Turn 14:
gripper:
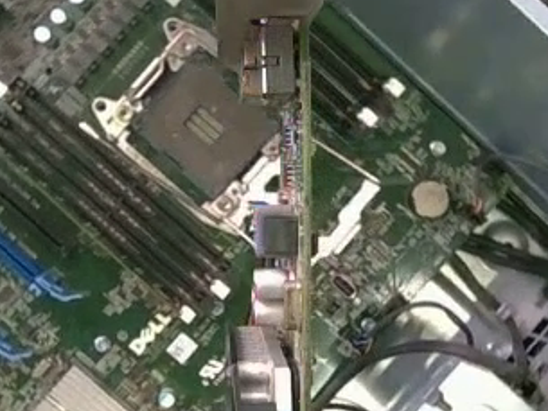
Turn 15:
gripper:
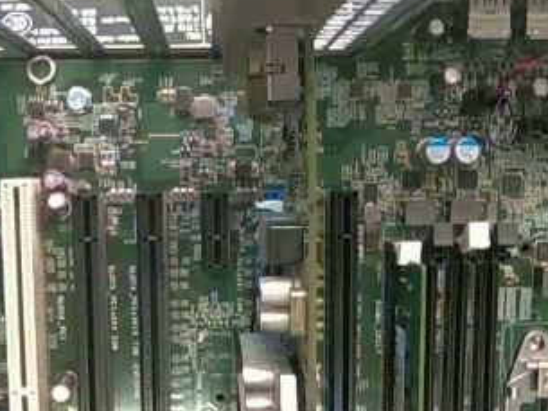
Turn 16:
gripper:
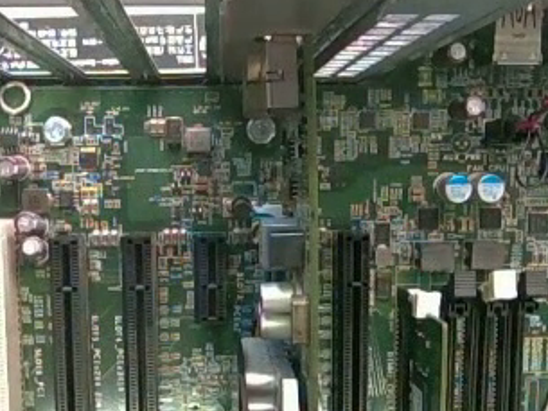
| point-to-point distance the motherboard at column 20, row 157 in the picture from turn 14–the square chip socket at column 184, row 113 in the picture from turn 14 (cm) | 8.7 |
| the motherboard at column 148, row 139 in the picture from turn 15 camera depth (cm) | 22.8 |
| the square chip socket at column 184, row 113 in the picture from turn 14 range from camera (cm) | 36.9 |
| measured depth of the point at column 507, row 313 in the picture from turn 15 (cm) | 24.0 |
